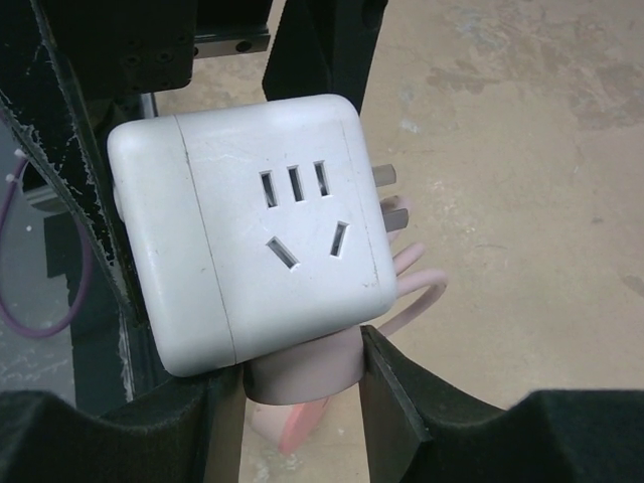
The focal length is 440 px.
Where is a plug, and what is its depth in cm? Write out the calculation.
Position in the image: (247, 200)
Opposite edges: (134, 255), (376, 194)
Span in the image = sqrt((376 - 134)^2 + (255 - 194)^2) = 250 px
Physical span: about 5.6 cm
Depth = focal length * physical span / span in the image = 440 * 5.6 / 250 = 9.9 cm
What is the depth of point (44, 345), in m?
0.389
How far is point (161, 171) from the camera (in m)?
0.089
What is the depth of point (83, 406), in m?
0.367
